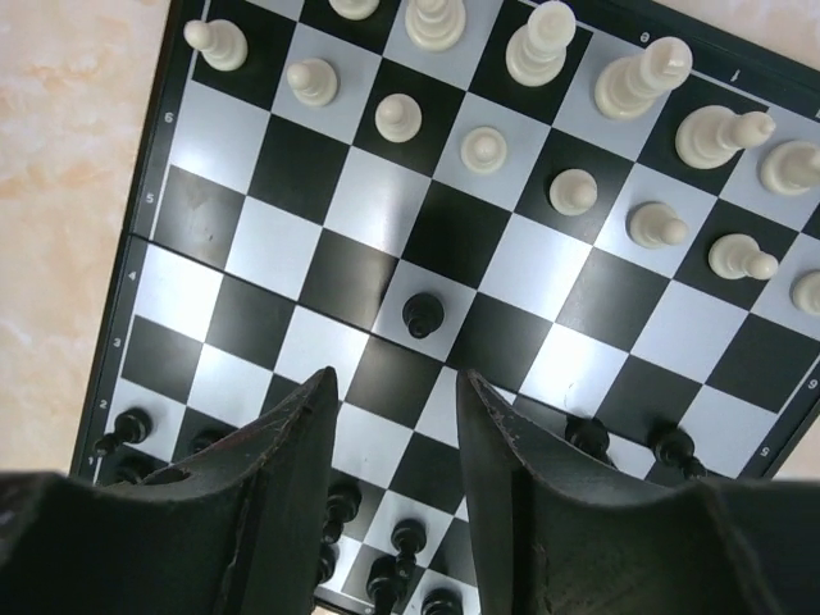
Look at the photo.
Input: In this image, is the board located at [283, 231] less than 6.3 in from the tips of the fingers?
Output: Yes.
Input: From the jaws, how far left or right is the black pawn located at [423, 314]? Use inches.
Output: 0.3 in to the right.
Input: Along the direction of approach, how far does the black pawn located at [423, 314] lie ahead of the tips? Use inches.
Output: ~1.4 in.
